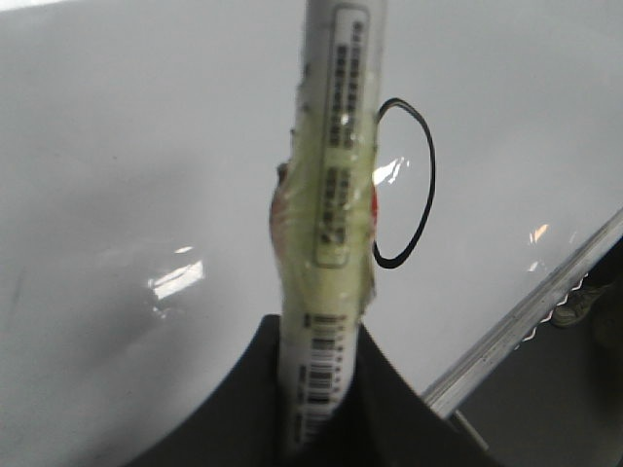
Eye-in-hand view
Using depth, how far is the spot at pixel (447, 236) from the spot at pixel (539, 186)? 109 mm
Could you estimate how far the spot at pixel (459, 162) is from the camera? 265 mm
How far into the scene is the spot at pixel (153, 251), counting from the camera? 156 mm
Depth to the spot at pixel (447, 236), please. 258 mm
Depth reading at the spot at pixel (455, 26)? 262 mm
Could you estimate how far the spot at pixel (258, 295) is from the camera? 181 mm
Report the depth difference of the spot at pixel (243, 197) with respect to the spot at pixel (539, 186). -146 mm
